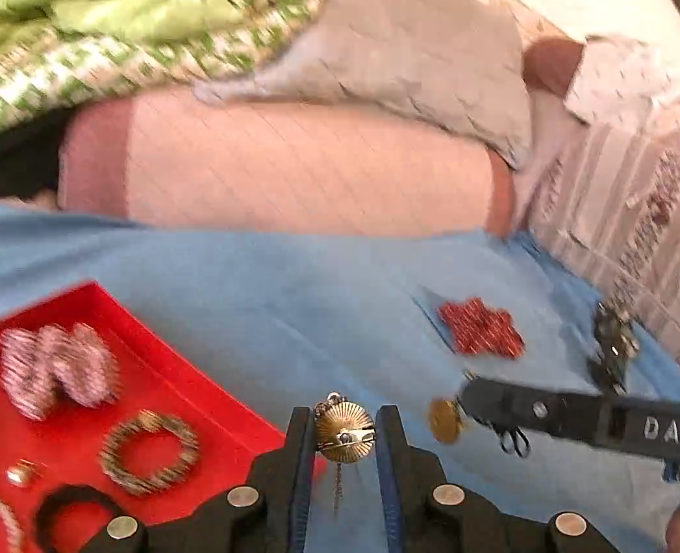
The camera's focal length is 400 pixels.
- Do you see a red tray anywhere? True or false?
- true
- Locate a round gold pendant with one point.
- (x=346, y=432)
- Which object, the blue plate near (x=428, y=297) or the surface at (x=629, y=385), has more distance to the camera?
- no blue plate in this image
